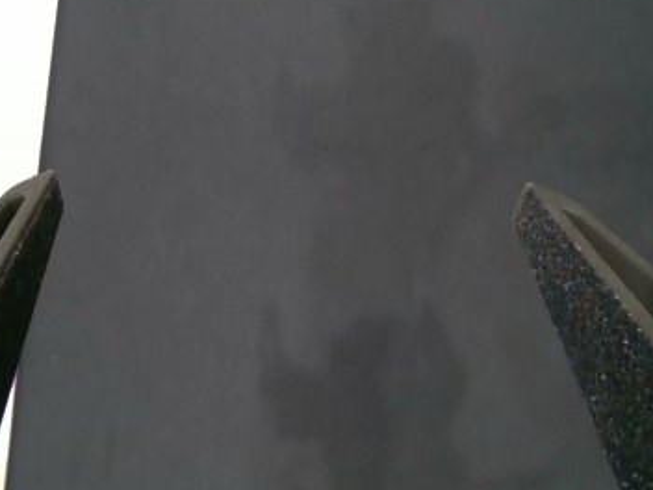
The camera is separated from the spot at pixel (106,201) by 43.9 centimeters.
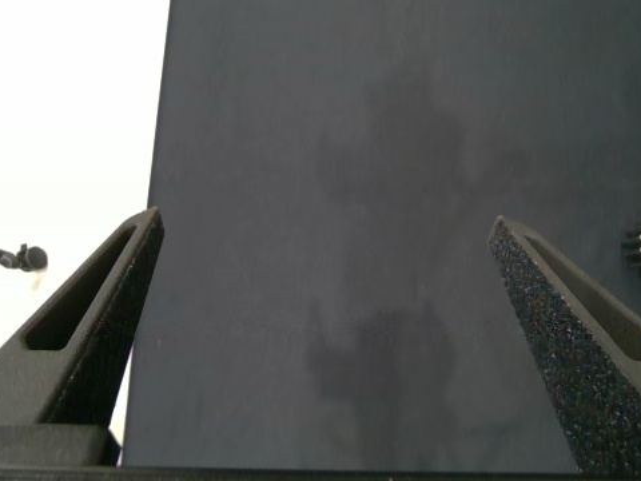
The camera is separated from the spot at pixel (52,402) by 6.6 centimeters.
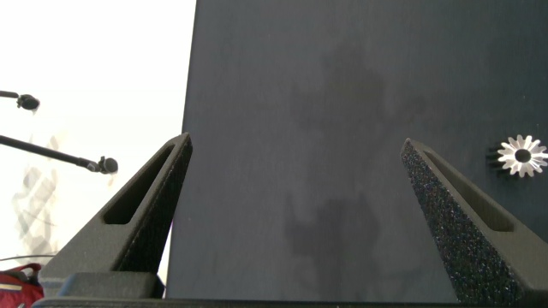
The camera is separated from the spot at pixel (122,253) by 6.9 centimeters.
